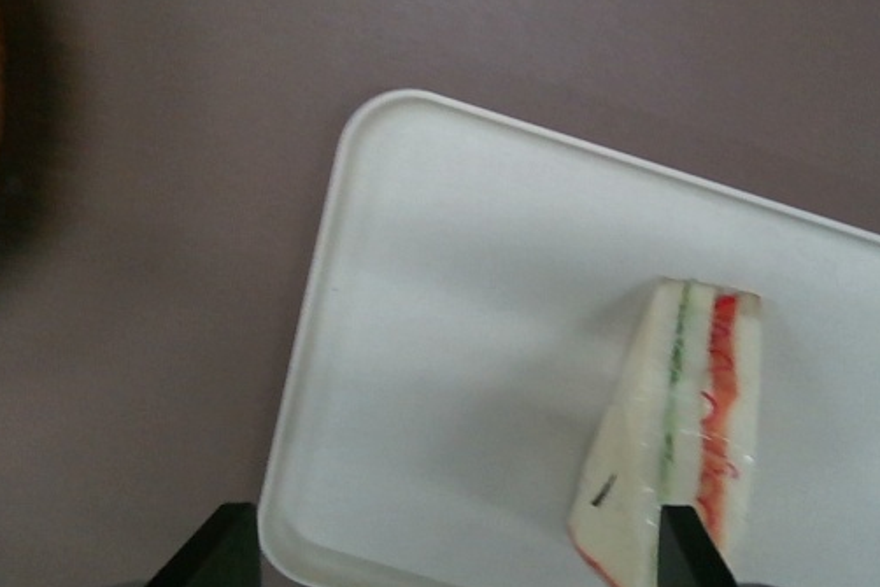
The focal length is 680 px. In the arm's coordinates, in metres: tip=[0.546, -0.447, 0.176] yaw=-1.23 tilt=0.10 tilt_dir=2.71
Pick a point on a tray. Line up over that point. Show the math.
Tray: pixel (493, 247)
Spot straight below the gripper: (512, 320)
Offset right in the picture ~ -0.009 m
Offset up in the picture ~ 0.035 m
Picture right, in the arm's axes = (cos(yaw), sin(yaw)) = (cos(-1.23), sin(-1.23)) = (0.334, -0.942)
Picture up, in the arm's axes = (-sin(yaw), cos(yaw)) = (0.942, 0.334)
Move = offset right * picture right + offset up * picture up = -0.009 * (0.334, -0.942) + 0.035 * (0.942, 0.334) = (0.030, 0.020) m
New position = tip + move = (0.546, -0.447) + (0.030, 0.020) = (0.576, -0.427) m
Distance to move = sqrt(0.030**2 + 0.020**2) = 0.036 m
Lined up to begin with (within 0.02 m)? 0.036 >= 0.02, so no
